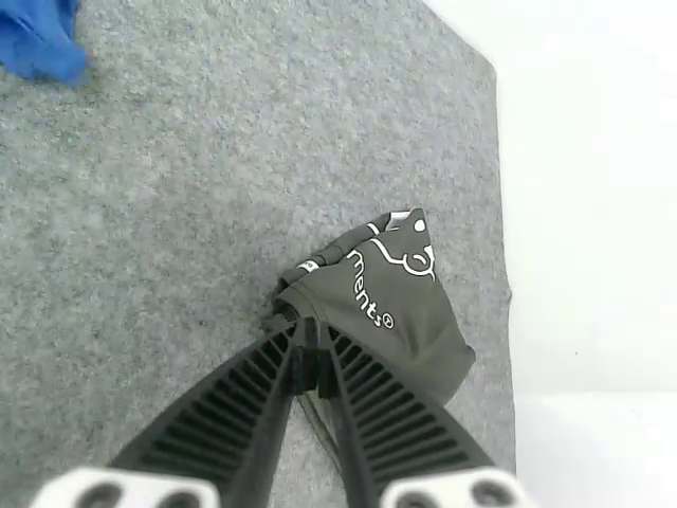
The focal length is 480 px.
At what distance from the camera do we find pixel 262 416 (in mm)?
95

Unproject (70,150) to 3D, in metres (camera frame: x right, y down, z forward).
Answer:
(-0.147, -0.055, 0.253)

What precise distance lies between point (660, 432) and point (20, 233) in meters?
0.551

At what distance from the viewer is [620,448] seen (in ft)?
1.584

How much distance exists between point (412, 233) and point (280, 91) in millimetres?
154

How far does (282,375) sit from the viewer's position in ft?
0.363

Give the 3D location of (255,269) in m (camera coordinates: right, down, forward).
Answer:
(-0.060, 0.010, 0.307)

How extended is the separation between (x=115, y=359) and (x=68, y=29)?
18.4 centimetres

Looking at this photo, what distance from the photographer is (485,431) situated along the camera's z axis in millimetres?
429

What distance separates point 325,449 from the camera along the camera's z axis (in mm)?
311

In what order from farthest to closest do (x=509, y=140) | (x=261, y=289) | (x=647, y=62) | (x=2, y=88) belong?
(x=509, y=140) → (x=647, y=62) → (x=261, y=289) → (x=2, y=88)

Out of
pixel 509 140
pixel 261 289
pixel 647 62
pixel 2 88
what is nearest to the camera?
pixel 2 88

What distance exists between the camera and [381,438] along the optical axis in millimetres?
90

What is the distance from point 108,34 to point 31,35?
0.142 ft

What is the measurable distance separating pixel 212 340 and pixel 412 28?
0.380 m

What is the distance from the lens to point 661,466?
460 millimetres

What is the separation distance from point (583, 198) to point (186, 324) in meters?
0.444

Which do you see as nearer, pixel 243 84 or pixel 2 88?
pixel 2 88

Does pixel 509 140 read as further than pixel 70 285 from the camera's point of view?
Yes

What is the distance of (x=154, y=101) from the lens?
290 millimetres

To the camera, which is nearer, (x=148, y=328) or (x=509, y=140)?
(x=148, y=328)

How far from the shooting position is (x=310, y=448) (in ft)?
0.999

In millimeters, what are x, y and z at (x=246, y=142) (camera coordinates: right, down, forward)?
(-69, -77, 326)
